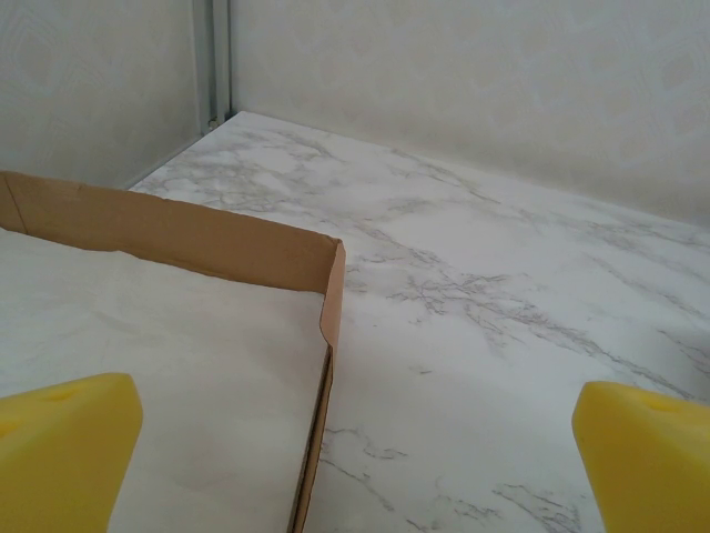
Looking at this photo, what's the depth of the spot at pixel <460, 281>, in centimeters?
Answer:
About 30.3 centimeters from the camera.
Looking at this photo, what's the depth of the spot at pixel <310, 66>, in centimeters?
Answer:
About 47.1 centimeters from the camera.
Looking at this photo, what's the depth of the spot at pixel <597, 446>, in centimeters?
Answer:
About 8.6 centimeters from the camera.
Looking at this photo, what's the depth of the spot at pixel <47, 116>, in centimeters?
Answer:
About 30.8 centimeters from the camera.
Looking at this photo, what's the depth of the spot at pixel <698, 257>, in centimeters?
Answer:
About 37.9 centimeters from the camera.
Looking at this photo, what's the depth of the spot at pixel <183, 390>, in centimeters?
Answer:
About 19.1 centimeters from the camera.
